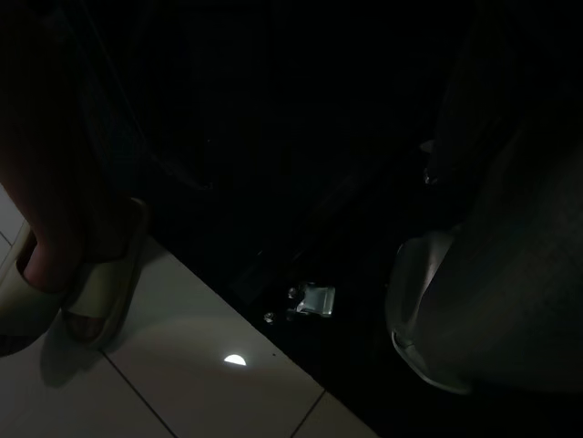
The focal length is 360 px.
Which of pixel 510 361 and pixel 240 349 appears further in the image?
pixel 240 349

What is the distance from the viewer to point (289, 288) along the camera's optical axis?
0.537 metres

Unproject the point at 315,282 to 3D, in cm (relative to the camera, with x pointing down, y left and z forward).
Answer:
(8.6, -3.5, 54.4)

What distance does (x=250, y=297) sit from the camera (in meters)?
0.557

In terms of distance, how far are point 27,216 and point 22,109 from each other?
0.149 meters

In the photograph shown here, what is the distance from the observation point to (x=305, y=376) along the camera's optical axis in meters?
0.505

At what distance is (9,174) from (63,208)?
0.073 m

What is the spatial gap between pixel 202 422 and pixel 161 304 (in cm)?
18.8

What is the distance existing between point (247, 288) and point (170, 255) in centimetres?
15.3

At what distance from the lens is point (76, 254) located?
1.724 ft

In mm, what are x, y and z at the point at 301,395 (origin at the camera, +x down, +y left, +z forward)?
(235, -12, 496)

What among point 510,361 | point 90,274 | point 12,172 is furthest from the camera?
point 90,274

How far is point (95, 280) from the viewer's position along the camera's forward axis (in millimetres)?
551

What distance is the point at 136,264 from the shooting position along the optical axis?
0.610 m

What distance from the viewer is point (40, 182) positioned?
44.4 cm

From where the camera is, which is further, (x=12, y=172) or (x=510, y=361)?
(x=12, y=172)

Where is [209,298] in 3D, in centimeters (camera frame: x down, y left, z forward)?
(11.7, 13.2, 57.0)

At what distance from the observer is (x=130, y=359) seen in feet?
1.808

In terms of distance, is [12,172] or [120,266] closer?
[12,172]

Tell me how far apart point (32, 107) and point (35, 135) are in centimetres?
3.3

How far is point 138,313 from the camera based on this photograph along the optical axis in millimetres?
578

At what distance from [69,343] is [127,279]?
0.135m

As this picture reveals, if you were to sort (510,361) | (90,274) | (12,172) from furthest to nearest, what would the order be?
(90,274)
(12,172)
(510,361)
